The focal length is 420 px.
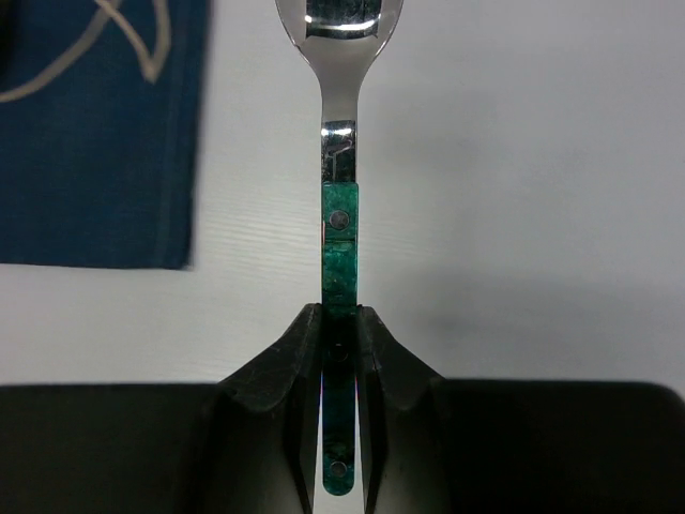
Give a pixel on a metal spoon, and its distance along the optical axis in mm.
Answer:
[338,161], 134 mm

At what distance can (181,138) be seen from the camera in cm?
27.6

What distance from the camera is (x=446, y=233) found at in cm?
25.7

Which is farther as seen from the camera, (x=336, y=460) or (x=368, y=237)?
(x=368, y=237)

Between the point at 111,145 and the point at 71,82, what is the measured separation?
0.055 meters

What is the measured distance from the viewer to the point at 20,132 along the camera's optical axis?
0.291 metres

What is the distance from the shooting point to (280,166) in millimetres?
271

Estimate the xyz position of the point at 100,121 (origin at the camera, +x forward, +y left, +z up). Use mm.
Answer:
(284, 162, 91)

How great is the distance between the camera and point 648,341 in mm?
241

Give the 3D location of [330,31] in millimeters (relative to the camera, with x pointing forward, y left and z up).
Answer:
(130, 3, 70)

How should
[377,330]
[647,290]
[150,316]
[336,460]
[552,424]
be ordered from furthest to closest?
[150,316]
[647,290]
[336,460]
[377,330]
[552,424]

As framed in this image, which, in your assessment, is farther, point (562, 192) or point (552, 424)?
point (562, 192)

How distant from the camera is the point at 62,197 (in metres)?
0.285

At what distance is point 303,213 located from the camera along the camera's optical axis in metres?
0.268

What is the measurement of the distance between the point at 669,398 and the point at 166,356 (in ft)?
0.932

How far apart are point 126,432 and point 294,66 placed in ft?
0.910

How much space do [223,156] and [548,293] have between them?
22.0 cm

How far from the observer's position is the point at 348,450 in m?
0.140
